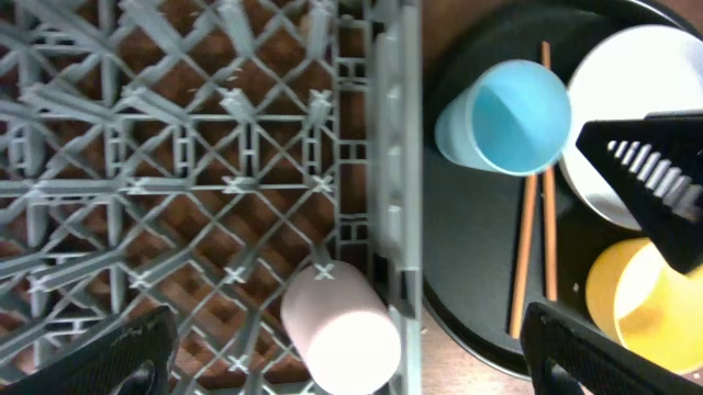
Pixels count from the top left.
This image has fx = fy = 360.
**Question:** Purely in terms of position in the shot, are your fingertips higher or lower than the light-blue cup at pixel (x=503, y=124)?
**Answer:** lower

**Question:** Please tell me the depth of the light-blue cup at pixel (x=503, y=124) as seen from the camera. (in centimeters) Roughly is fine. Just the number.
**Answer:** 29

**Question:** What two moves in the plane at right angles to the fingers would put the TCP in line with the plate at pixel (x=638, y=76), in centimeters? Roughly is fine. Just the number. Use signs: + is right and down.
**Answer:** (+28, -3)

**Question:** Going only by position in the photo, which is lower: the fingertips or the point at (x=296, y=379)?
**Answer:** the point at (x=296, y=379)

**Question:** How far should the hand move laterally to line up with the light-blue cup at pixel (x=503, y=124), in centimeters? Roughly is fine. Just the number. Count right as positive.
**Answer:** +12

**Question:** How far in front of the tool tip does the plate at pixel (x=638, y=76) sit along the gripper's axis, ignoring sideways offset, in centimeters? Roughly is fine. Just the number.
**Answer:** 29

